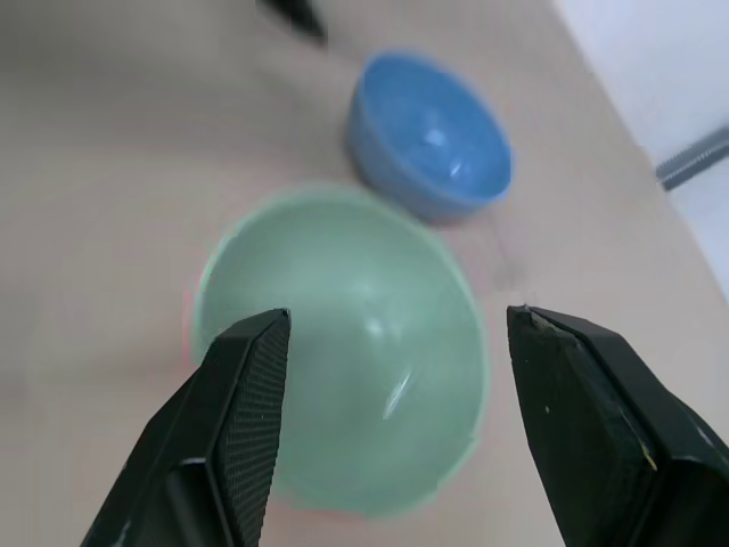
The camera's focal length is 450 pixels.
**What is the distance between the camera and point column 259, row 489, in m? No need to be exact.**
0.08 m

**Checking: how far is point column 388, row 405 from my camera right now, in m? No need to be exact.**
0.23 m

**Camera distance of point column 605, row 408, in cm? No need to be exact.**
6 cm

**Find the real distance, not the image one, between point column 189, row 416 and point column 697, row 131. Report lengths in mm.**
800 mm

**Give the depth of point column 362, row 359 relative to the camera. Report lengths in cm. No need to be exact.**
23 cm

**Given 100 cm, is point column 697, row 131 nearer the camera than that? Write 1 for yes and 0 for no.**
1

